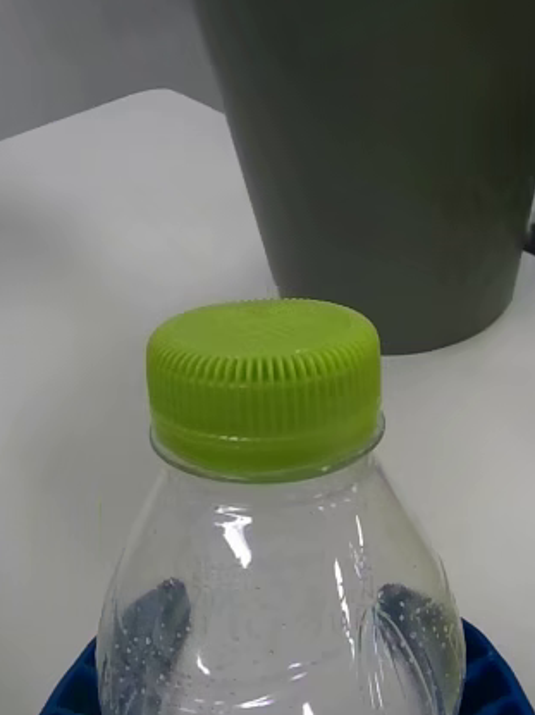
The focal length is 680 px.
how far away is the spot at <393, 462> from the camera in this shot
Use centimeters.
In this image, the depth of the spot at <393, 462> is roughly 34.0 centimeters.
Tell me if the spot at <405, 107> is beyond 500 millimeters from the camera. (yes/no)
No.
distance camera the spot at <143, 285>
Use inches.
The camera is separated from the spot at <143, 285> by 20.4 inches.
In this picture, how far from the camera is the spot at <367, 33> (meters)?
The spot at <367, 33> lies at roughly 0.278 meters from the camera.
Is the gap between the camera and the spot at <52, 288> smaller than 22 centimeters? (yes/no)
No.
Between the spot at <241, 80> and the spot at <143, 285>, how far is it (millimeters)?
From the spot at <143, 285> to the spot at <241, 80> it is 223 millimeters.
